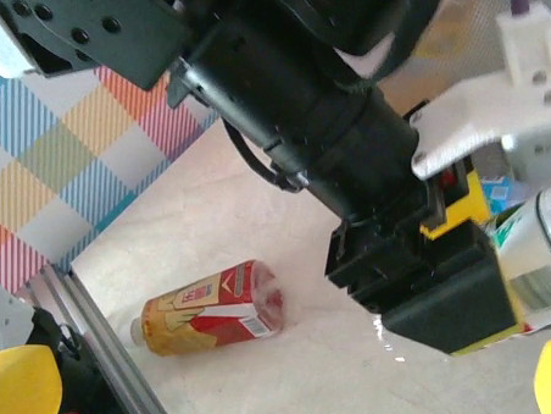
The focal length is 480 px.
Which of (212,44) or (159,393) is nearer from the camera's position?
(212,44)

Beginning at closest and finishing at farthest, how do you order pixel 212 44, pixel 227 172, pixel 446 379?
pixel 212 44 < pixel 446 379 < pixel 227 172

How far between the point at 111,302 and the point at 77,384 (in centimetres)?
14.8

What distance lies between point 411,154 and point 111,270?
587mm

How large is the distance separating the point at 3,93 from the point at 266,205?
41.5 centimetres

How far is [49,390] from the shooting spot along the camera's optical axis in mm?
93

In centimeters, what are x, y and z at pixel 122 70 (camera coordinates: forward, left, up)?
(17.5, 5.6, 5.0)

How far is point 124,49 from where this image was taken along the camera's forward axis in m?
0.170

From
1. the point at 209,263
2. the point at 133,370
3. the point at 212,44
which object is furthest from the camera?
the point at 209,263

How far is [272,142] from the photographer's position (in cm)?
20.3

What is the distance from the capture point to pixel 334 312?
47.3 centimetres

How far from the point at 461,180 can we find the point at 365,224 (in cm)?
4.8

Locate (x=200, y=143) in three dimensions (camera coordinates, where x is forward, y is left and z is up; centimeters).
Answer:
(81.5, 12.7, 10.8)

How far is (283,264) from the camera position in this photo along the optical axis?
1.794 feet

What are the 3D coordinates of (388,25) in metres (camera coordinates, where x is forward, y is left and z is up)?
(0.169, -0.041, 0.066)

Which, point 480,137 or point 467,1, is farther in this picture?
point 467,1

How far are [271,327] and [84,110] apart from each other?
0.494 m

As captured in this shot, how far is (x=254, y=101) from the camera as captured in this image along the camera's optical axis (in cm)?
19.3

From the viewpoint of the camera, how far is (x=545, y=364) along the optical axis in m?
0.090

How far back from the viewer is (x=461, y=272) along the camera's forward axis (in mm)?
201

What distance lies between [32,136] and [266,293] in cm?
47.9

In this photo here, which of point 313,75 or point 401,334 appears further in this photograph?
point 401,334

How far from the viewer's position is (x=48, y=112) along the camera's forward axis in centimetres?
72.9
